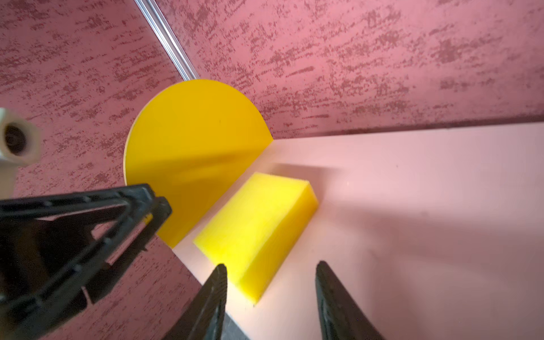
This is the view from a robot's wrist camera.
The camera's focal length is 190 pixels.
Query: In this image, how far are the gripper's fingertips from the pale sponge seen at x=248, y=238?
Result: Looks like 4 centimetres.
